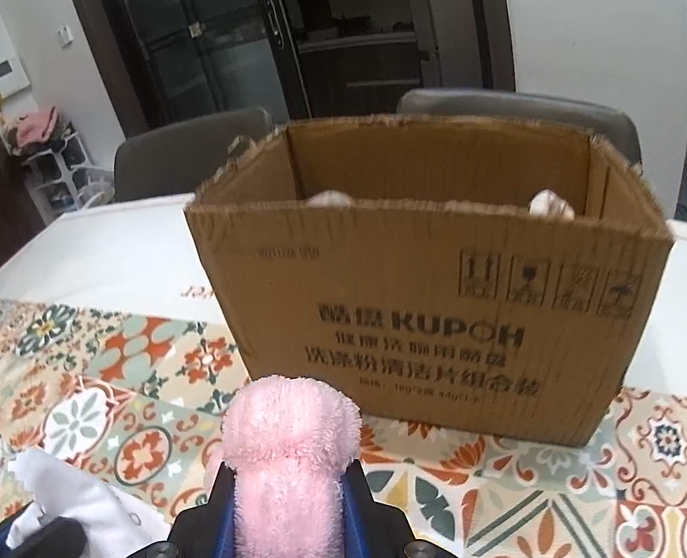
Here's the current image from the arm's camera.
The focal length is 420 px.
Question: Compute the depth of point <477, 159> in camera coordinates. A rough figure will do.
Answer: About 280mm

Question: please estimate depth for the pink plush roll at <287, 493>
A rough figure will do.
Answer: About 86mm

Question: Depth comparison between the cardboard box at <425, 310> and point <199, 90>: which is farther?
Answer: Point <199, 90>

